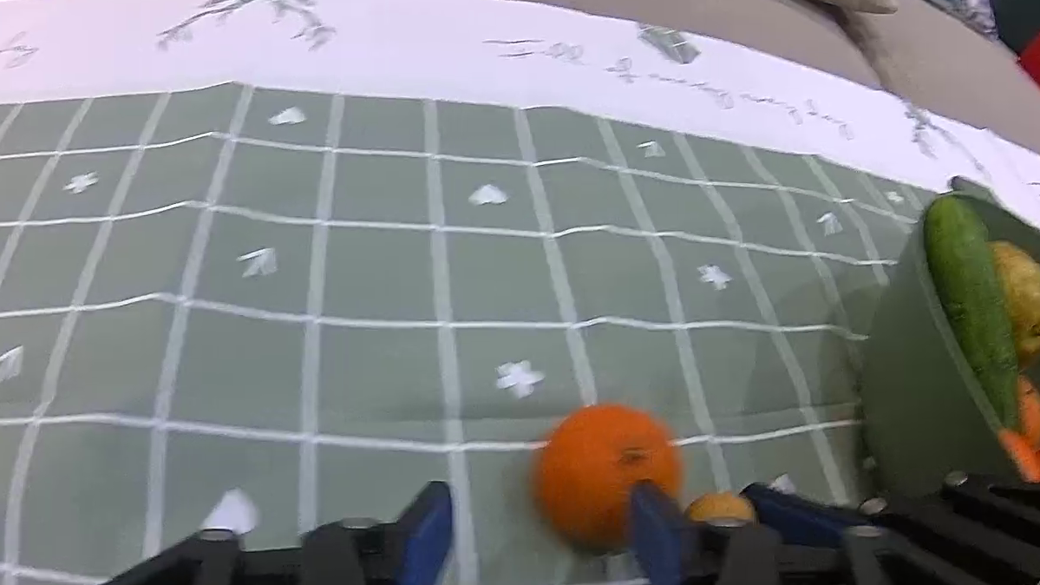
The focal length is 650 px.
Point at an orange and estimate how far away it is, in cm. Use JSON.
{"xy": [603, 449], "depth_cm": 17.7}
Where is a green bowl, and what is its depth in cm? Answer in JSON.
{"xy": [930, 421], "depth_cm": 18.9}
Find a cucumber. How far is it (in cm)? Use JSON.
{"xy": [954, 233], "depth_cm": 21.2}
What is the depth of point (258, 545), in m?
0.168
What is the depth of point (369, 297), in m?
0.231
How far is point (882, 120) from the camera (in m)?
0.470
